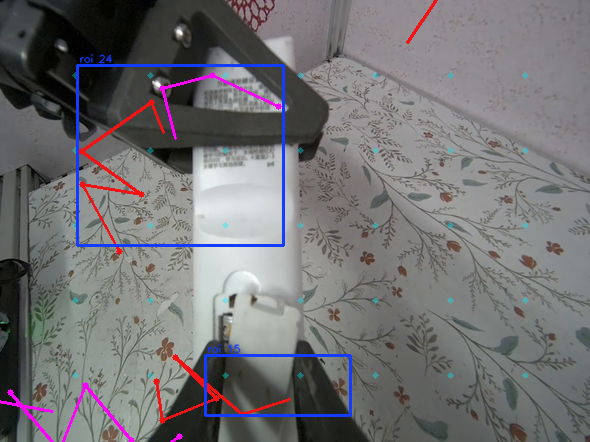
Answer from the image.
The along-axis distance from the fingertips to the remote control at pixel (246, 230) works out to 24 millimetres.
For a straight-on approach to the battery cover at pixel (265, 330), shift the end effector 4 millimetres right and 14 millimetres up.
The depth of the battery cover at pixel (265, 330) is 87 millimetres.
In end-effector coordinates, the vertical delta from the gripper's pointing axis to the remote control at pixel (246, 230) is 38 millimetres up.
